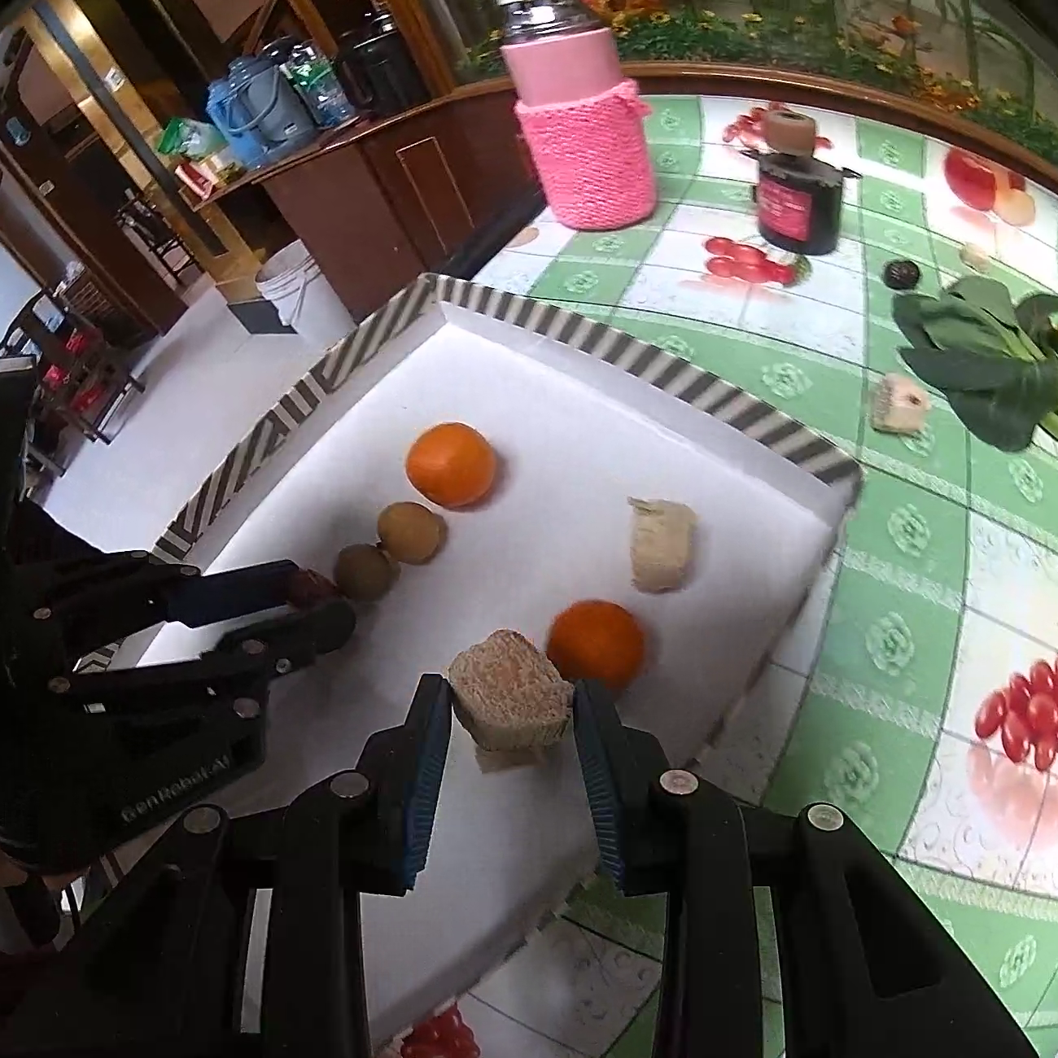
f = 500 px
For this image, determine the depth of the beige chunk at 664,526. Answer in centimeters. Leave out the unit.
15.2
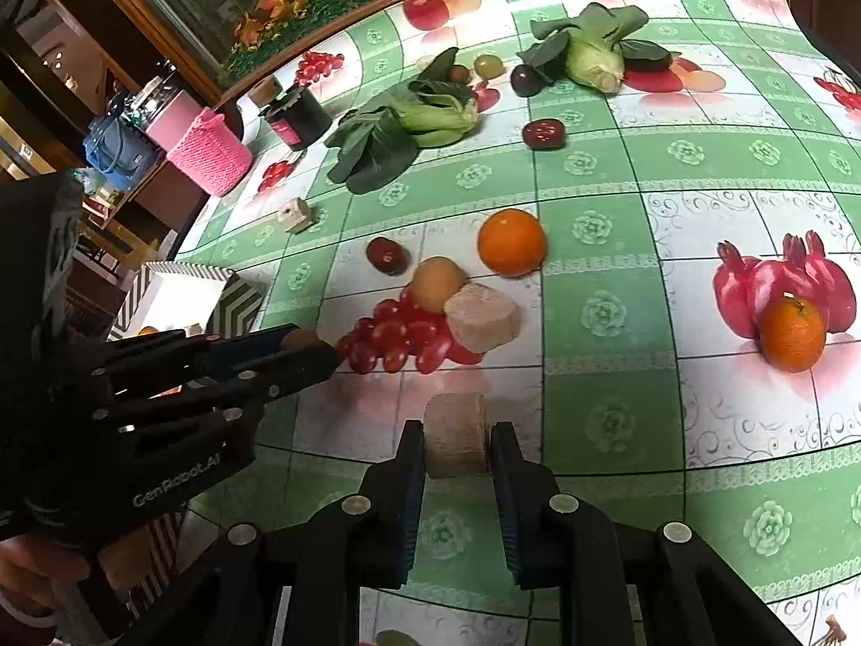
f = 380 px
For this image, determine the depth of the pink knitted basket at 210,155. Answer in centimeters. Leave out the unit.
34.6
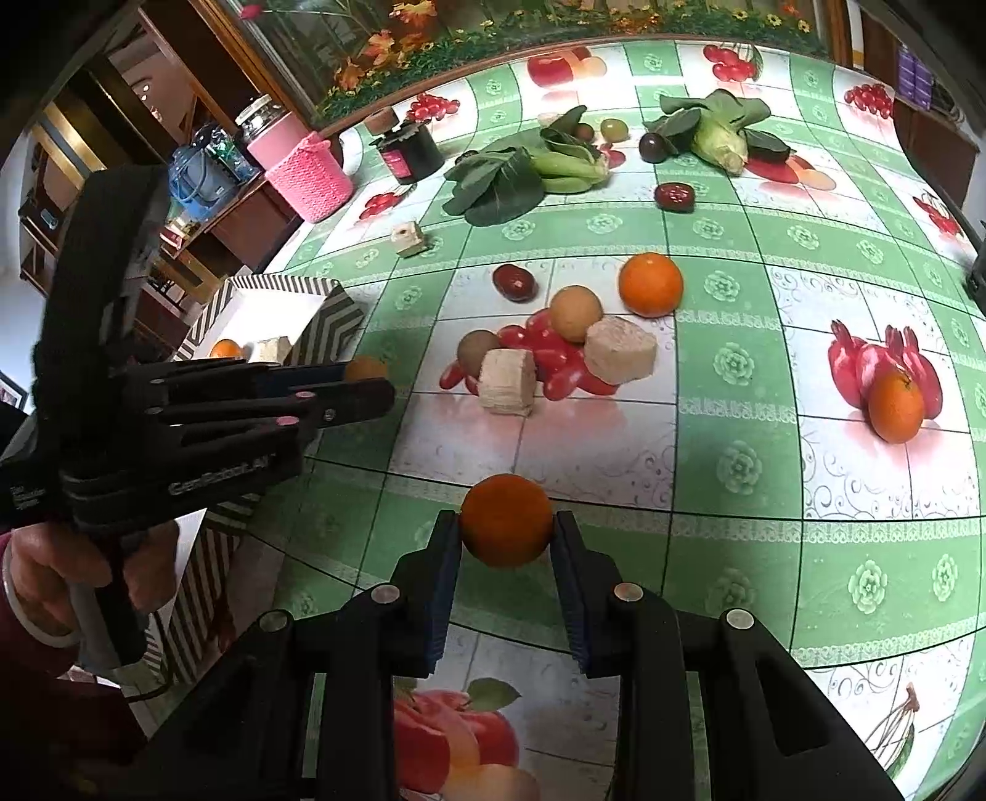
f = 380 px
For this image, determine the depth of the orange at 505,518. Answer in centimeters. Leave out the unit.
10.9
